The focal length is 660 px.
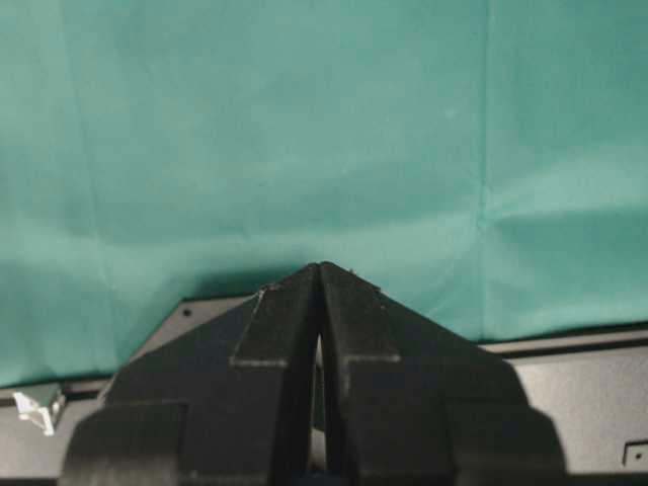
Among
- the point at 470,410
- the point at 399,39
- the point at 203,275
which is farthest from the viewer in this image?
the point at 203,275

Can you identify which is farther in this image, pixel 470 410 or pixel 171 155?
pixel 171 155

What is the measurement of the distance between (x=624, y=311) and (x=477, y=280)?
6.4 cm

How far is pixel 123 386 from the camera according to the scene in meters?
0.09

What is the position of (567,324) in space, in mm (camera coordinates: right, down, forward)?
(104, 30, 276)

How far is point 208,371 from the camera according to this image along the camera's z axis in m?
0.10

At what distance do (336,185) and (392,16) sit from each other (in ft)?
0.22

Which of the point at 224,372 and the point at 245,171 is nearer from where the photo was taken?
the point at 224,372

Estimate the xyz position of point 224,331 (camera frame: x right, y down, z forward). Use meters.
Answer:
(-0.017, 0.014, 0.114)

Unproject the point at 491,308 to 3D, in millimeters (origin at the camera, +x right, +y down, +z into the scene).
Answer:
(71, 23, 274)

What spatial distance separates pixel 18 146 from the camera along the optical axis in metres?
0.25

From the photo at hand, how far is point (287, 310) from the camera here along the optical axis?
0.430 feet

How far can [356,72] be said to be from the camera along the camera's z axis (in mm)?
246

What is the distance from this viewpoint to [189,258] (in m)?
0.27

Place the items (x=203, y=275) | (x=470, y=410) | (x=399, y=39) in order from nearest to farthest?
(x=470, y=410), (x=399, y=39), (x=203, y=275)

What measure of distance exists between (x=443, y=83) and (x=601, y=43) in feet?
0.20

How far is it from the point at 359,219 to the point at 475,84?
0.222ft

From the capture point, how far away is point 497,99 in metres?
0.25

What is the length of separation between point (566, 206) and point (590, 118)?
3.5 centimetres

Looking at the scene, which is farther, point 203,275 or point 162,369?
point 203,275

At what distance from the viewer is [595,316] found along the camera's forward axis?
276 mm

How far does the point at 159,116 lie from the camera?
0.25 meters

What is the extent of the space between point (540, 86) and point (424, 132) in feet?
0.15
